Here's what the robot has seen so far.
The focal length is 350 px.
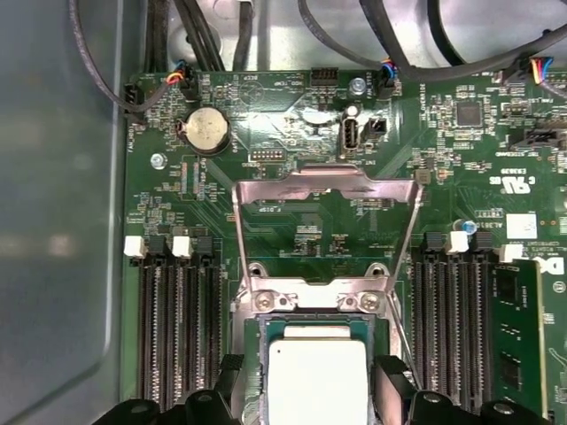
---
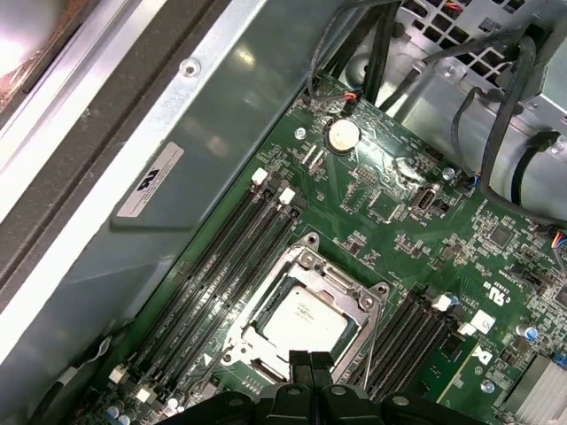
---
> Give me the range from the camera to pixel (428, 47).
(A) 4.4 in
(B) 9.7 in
(B) 9.7 in
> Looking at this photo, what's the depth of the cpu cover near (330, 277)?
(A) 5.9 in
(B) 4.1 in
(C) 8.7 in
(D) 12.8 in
(C) 8.7 in
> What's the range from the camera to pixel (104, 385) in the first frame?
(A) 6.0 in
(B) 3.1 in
(A) 6.0 in
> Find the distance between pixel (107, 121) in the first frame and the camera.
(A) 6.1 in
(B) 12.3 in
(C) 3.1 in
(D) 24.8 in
(A) 6.1 in
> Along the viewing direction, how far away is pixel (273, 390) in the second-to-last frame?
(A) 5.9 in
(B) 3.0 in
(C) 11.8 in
(A) 5.9 in
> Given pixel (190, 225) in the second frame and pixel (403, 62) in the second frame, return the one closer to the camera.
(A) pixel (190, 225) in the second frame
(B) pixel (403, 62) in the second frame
(A) pixel (190, 225) in the second frame
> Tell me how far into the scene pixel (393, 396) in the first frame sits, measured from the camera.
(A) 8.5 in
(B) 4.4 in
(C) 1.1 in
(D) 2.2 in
(B) 4.4 in
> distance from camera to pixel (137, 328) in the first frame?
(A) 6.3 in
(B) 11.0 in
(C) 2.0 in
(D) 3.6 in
(A) 6.3 in
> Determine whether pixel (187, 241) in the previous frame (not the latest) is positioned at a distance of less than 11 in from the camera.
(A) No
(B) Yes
(B) Yes
